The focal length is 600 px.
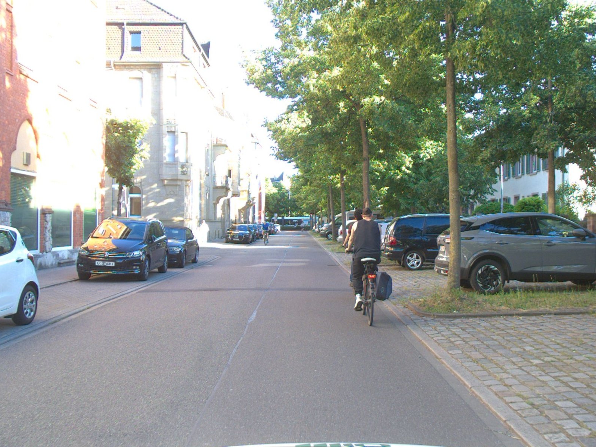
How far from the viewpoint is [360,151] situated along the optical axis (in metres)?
23.5

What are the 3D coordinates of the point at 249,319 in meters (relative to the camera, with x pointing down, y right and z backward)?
(1.40, -0.74, -9.20)

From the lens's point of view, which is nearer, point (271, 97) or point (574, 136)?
point (574, 136)

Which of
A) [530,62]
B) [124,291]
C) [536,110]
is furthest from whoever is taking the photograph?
[536,110]

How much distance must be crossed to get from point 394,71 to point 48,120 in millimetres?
12841

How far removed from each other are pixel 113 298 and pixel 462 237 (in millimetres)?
7142

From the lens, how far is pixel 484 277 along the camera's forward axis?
12.3 m

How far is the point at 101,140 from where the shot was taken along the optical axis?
2401 cm

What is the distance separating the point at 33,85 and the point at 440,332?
1473cm

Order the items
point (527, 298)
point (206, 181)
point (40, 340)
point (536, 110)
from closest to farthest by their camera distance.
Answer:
point (40, 340)
point (527, 298)
point (536, 110)
point (206, 181)

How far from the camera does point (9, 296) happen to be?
337 inches

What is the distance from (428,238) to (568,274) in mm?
7457

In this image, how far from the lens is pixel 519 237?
12242 millimetres

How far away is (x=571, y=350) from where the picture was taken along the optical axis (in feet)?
22.2

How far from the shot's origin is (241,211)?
7724 cm

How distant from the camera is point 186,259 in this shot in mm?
21895

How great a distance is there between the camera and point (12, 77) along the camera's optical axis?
16.7 metres

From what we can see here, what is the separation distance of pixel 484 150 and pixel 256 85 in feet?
27.7

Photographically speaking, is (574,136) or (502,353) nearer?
(502,353)

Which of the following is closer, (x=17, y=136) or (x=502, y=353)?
(x=502, y=353)

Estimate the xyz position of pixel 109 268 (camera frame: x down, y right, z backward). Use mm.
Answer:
(1125, -4908, -15770)

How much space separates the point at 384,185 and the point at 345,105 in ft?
57.2

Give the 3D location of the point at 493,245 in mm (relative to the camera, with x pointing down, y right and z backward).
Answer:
(433, 3991, -12206)
